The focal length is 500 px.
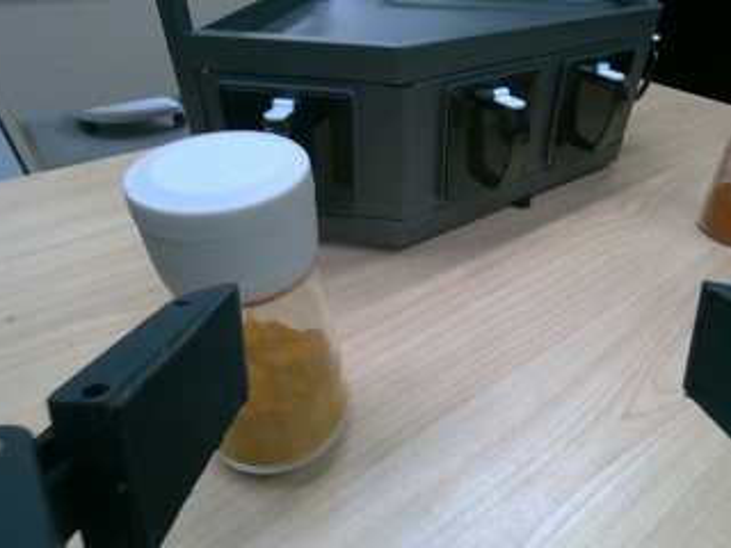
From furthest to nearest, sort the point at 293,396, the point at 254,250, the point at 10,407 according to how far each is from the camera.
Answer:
the point at 10,407, the point at 293,396, the point at 254,250

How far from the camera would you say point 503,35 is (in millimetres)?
274

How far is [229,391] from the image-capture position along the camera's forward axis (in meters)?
0.092

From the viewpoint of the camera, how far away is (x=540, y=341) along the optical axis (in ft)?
0.814

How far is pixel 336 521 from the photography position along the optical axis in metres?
0.181

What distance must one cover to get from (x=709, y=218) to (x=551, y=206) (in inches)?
4.07

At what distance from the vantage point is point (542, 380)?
0.227m

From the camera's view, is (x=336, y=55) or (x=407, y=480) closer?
(x=407, y=480)

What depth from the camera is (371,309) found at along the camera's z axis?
0.273m

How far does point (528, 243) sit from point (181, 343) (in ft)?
0.918

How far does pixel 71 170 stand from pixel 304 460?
1.148 feet

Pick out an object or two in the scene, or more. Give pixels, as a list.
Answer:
- white-lidded jar (252, 302)

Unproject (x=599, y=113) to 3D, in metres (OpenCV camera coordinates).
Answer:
(0.169, -0.117, 0.345)

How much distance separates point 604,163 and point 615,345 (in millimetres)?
218

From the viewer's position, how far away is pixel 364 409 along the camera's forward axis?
22.0cm

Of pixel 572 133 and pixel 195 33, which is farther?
pixel 572 133

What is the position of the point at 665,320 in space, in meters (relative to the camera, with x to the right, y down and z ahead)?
(0.163, 0.026, 0.255)

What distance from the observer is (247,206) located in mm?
138
